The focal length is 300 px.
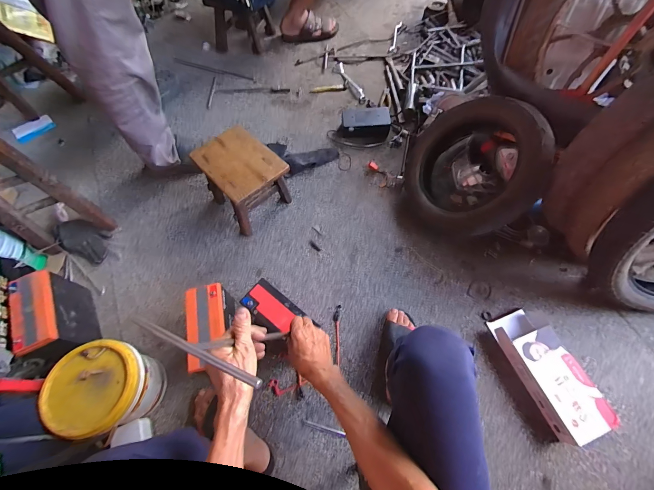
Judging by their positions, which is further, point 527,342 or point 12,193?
point 12,193

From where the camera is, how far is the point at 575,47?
0.86 metres

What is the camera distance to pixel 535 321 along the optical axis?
2.561ft

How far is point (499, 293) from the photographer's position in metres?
0.84

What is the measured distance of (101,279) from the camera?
90.4cm

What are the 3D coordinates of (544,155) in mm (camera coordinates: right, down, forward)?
(504, -207, 694)

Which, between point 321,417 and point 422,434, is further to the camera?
point 321,417

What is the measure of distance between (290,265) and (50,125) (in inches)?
45.87

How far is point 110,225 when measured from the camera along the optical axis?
0.94 m

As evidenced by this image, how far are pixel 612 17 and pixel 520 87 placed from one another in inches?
11.29

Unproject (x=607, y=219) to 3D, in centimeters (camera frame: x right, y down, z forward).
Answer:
(60.0, -5.5, 64.1)

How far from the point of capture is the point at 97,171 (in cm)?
107.0

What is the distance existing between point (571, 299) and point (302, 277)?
2.494 feet

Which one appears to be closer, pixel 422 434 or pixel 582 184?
pixel 422 434

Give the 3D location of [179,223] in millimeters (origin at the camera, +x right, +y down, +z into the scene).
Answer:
(-470, -69, 955)

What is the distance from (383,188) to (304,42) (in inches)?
33.62

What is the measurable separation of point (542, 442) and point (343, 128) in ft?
3.40

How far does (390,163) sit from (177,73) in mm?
978

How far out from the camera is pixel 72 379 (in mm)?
627

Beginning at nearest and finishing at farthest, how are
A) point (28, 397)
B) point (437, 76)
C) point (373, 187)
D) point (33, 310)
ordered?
point (28, 397)
point (33, 310)
point (373, 187)
point (437, 76)

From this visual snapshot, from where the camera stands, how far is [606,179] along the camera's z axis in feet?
1.98

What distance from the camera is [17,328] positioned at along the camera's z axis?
687 millimetres

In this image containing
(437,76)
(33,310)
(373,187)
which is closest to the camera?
(33,310)
